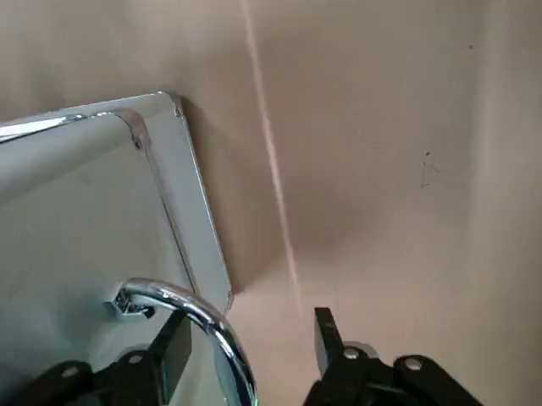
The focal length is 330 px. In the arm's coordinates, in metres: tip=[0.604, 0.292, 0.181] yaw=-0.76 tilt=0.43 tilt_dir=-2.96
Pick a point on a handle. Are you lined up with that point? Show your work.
Handle: at (190, 313)
Going straight down, the gripper lands at: (312, 182)
Gap right in the picture ≈ -0.022 m
Gap up in the picture ≈ 0.013 m, ignoring height (the point only appears below the landing spot because of the viewpoint)
Picture right, in the arm's axes = (cos(yaw), sin(yaw)) = (cos(-0.76), sin(-0.76)) = (0.725, -0.689)
Picture up, in the arm's axes = (-sin(yaw), cos(yaw)) = (0.689, 0.725)
Move = gap right · picture right + gap up · picture up = -0.022 · (0.725, -0.689) + 0.013 · (0.689, 0.725) = (-0.007, 0.025) m
New position = tip + move = (0.604, 0.292) + (-0.007, 0.025) = (0.597, 0.317) m
Distance to move = √((-0.007)² + 0.025²) = 0.026 m
Lined up (within 0.02 m)? 0.026 ≥ 0.02, so no
